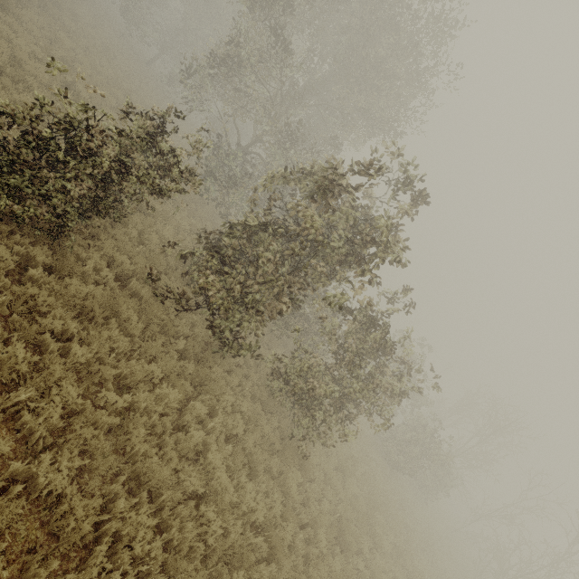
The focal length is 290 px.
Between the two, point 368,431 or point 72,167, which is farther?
point 368,431

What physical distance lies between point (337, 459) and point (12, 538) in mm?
12114

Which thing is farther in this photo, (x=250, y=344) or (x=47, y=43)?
(x=47, y=43)

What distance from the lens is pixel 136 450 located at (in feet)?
17.0

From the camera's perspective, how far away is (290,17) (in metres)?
14.7

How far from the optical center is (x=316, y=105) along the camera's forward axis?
18.1 metres

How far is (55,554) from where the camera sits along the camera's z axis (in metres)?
3.58

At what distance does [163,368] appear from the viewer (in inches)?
275

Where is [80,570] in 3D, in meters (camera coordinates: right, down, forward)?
(-2.75, 3.70, 3.82)

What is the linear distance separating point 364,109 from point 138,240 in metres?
13.9

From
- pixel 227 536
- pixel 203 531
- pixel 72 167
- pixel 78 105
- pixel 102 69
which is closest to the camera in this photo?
pixel 78 105

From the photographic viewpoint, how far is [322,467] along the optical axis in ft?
37.4

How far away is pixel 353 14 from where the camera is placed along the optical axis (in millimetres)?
14211

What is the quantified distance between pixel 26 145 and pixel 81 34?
819 inches

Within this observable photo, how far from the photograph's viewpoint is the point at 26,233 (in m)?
5.83

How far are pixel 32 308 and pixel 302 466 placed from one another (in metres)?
8.76

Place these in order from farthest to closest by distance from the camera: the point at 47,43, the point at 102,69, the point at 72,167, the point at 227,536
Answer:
1. the point at 102,69
2. the point at 47,43
3. the point at 227,536
4. the point at 72,167

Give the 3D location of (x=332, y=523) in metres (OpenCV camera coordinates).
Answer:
(1.46, 7.97, 9.87)

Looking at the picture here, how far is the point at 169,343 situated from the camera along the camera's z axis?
820cm

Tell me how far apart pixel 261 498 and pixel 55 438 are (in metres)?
4.56

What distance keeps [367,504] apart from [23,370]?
13.4 m

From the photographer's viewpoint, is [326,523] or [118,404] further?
[326,523]

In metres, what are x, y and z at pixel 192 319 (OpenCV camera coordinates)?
(-3.18, 0.99, 9.48)
